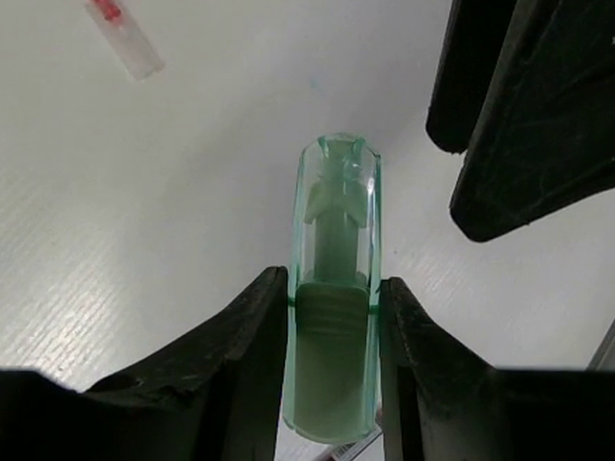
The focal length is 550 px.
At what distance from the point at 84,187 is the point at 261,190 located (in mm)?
85

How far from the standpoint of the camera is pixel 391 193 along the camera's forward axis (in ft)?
1.036

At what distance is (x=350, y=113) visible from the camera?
12.22 inches

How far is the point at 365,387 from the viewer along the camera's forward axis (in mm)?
143

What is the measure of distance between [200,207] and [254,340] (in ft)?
0.641

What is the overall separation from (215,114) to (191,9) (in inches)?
2.19

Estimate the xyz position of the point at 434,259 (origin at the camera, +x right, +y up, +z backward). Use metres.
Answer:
(0.075, -0.017, -0.322)

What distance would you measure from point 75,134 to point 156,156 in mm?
38

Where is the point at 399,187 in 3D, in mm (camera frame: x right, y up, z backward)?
(54, 25, -317)

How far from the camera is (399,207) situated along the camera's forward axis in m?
0.317

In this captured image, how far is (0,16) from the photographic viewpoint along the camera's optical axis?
0.868ft

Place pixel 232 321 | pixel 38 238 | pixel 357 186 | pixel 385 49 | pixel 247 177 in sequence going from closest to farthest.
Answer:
pixel 232 321 < pixel 357 186 < pixel 38 238 < pixel 247 177 < pixel 385 49

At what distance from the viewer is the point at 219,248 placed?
0.288 m

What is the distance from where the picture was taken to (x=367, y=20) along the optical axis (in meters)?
0.315

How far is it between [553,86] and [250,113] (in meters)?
0.214

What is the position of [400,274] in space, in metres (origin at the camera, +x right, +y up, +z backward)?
(0.054, -0.025, -0.316)

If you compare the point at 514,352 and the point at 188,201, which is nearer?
the point at 188,201

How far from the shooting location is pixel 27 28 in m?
0.268

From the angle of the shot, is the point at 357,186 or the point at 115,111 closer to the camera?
the point at 357,186

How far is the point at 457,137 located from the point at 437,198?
0.167m

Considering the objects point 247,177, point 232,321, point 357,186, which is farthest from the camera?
point 247,177

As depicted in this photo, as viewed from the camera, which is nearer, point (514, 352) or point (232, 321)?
point (232, 321)

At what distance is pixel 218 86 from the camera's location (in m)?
0.291
